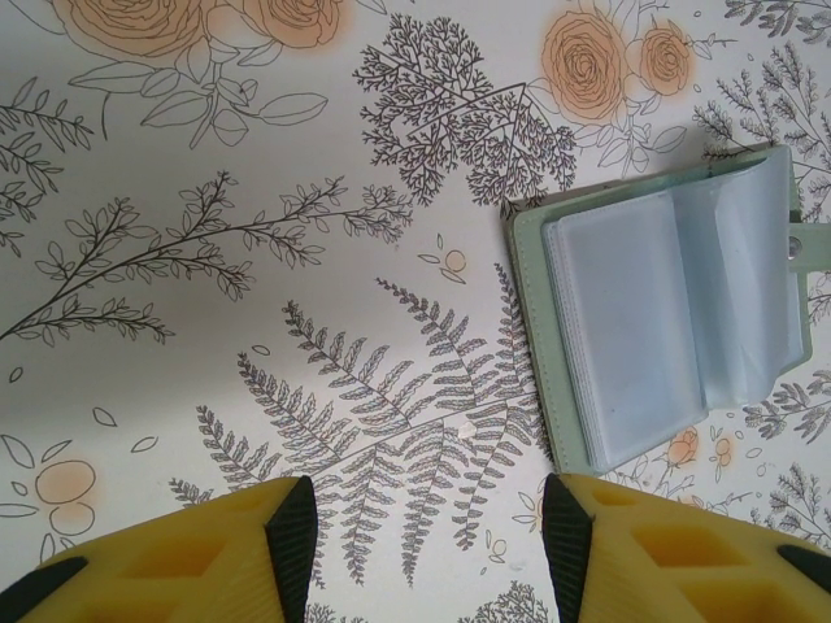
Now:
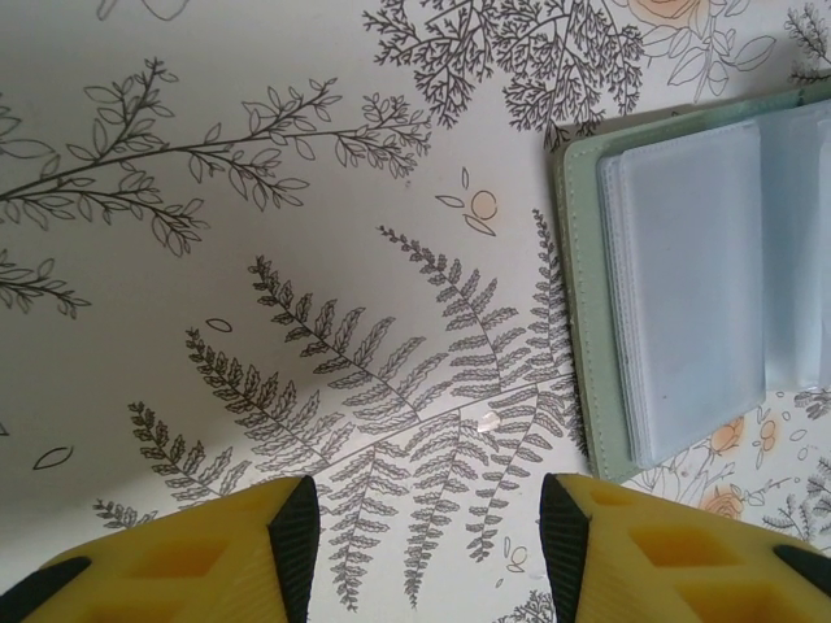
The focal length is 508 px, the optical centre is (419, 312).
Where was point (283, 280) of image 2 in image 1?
[306, 318]
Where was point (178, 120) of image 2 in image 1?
[237, 209]
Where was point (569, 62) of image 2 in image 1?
[516, 155]
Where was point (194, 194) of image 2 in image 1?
[246, 258]
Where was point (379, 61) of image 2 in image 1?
[374, 163]
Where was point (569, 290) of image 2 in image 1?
[526, 324]
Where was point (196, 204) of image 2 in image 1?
[247, 265]
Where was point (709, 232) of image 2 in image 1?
[639, 277]
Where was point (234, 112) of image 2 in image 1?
[274, 202]
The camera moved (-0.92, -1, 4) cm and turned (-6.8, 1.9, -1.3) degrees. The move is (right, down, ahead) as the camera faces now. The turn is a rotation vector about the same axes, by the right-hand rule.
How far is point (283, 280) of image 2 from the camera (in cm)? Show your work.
Match in image 1: (306, 318)
Lens distortion: small
Corrected for the turn = (306, 318) rotated by (6.8, -1.9, 1.3) degrees = (288, 255)
Parallax in y = 255 − 280 = -25 px
Pixels from centre = 255 − 312 = -57 px
Depth = (focal length × move down − pixels from centre × move ahead) / parallax = (508 × (-1) − (-57) × 4) / (-25) = (-508 − (-228)) / (-25) = -280 / (-25) = 11.2 cm
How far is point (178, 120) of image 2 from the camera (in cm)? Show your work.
Match in image 1: (237, 209)
Lens distortion: small
Corrected for the turn = (237, 209) rotated by (6.8, -1.9, 1.3) degrees = (215, 138)
Parallax in x = 215 − 178 = 37 px
Pixels from centre = 215 − 419 = -204 px
Depth = (focal length × move right − pixels from centre × move ahead) / parallax = (508 × (-0.92) − (-204) × 4) / 37 = (-467.36 − (-816)) / 37 = 348.64 / 37 = 9.4 cm
